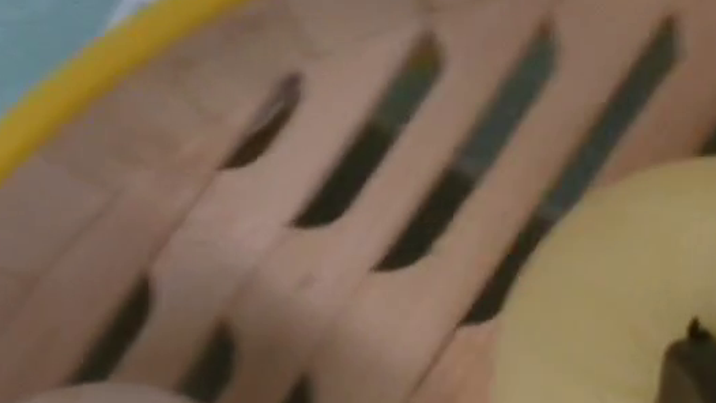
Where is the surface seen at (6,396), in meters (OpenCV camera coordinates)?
(-0.050, 0.028, 0.176)

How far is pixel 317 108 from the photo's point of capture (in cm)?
18.0

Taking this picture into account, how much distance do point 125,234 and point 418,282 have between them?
43mm

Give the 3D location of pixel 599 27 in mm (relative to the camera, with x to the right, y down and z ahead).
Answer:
(34, -24, 175)

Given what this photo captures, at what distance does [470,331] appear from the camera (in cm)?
17.2

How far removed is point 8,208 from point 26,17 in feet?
0.233

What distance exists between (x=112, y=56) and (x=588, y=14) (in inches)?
2.73

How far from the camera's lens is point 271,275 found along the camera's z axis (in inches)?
6.99

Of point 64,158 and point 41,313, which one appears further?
point 41,313

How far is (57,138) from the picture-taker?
148mm

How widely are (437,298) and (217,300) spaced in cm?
3.2

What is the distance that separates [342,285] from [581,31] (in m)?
0.049

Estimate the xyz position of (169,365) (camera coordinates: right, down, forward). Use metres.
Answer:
(-0.027, 0.024, 0.177)

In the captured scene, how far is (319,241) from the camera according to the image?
17.7cm

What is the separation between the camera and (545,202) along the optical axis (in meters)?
0.175

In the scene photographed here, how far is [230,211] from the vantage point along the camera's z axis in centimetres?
18.0

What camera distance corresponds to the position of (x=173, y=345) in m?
0.178

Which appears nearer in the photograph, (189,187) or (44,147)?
(44,147)

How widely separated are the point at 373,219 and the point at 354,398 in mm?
25

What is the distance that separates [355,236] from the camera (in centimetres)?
17.7
